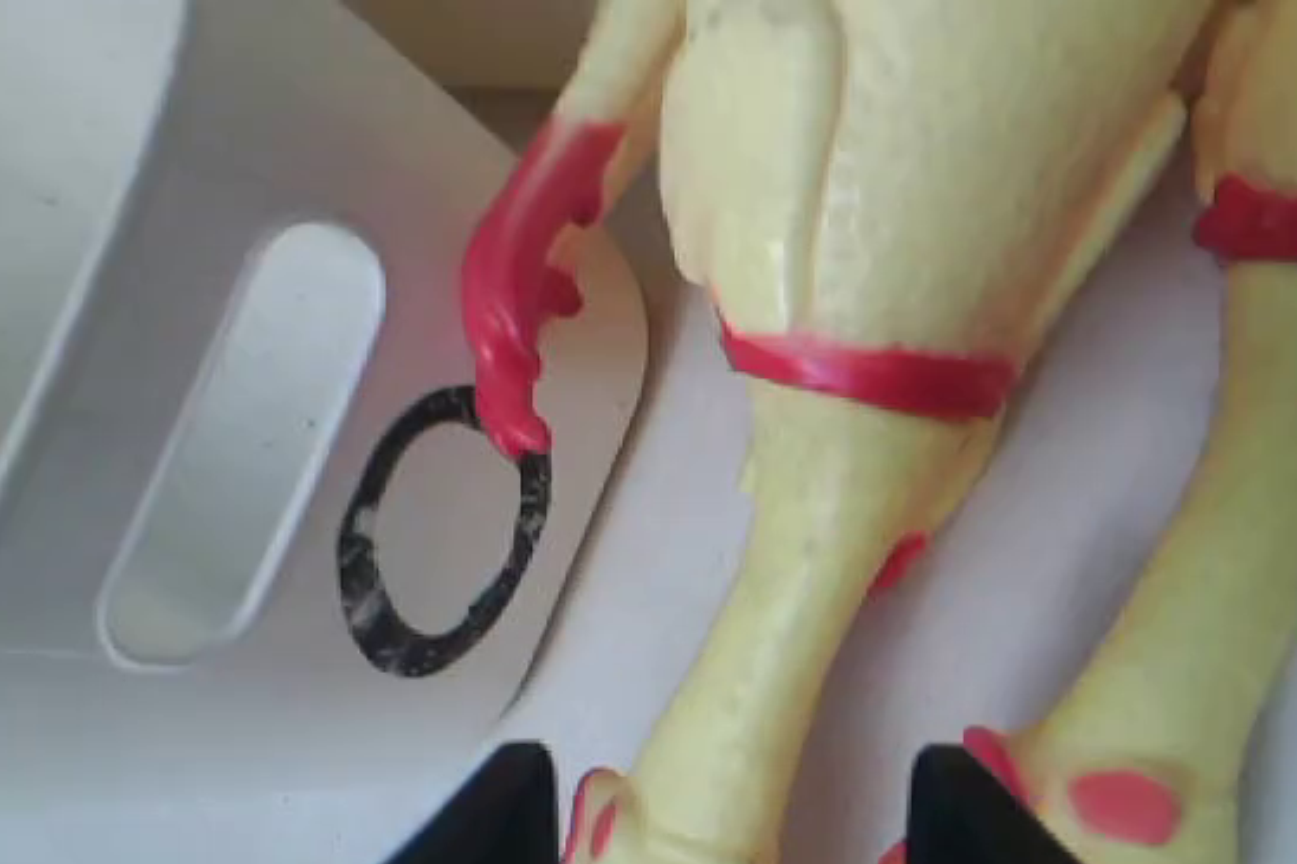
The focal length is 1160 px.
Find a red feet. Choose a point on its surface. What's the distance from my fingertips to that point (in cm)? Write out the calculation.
Where the fingertips would meet: pixel (740, 824), depth ≈ 12.0 cm
Red feet: pixel (514, 289), depth ≈ 18.8 cm
Ahead = object depth - fingertip depth = 18.8 - 12.0 = 6.8 cm
Right of the fingertips ≈ -3.5 cm
Down from the fingertips ≈ -6.8 cm
Distance = √(ahead² + right² + down²) = √(6.8² + (-3.5)² + (-6.8)²) = 10.2 cm
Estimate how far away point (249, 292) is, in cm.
21.4
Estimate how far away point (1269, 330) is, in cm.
18.1
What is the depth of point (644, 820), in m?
0.206
